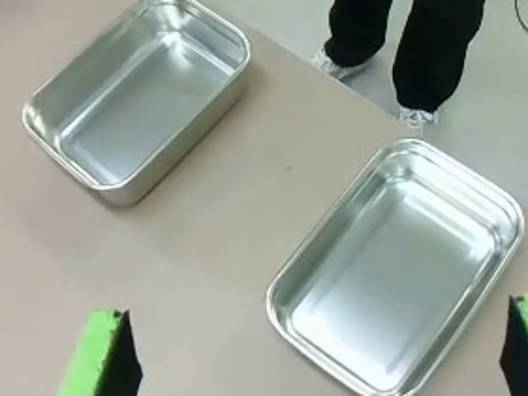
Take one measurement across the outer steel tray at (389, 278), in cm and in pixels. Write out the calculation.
Physical span: about 13.7 cm
Edges: (327, 215), (467, 320)
Span in pixels = sqrt((467 - 327)^2 + (320 - 215)^2) = 175 px
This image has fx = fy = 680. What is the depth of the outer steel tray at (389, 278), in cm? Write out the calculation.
Depth = focal length * physical span / span in pixels = 680 * 13.7 / 175 = 53.2 cm
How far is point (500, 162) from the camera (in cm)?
156.7
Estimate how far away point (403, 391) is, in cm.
46.3
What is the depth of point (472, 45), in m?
1.735
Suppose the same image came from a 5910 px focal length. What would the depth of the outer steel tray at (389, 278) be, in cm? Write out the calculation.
Depth = focal length * physical span / span in pixels = 5910 * 13.7 / 175 = 462.7 cm
